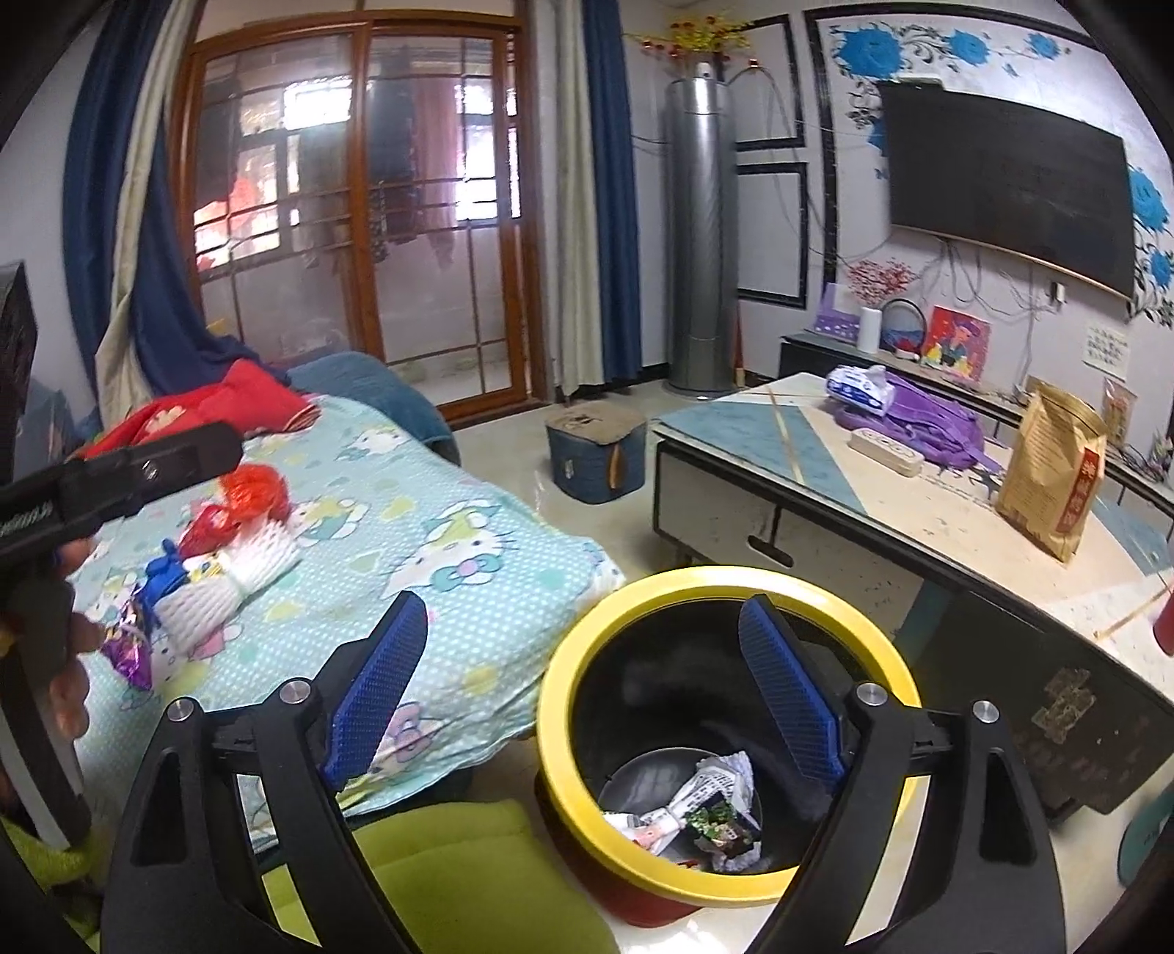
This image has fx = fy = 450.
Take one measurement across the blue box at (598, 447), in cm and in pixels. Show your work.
Physical size ≈ 34.5 cm
Edges: (593, 402), (606, 501)
Size in the image = √((606 − 593)² + (501 − 402)²) = 100 px
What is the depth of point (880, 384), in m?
0.837
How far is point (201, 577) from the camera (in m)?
0.234
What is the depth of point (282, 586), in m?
0.285
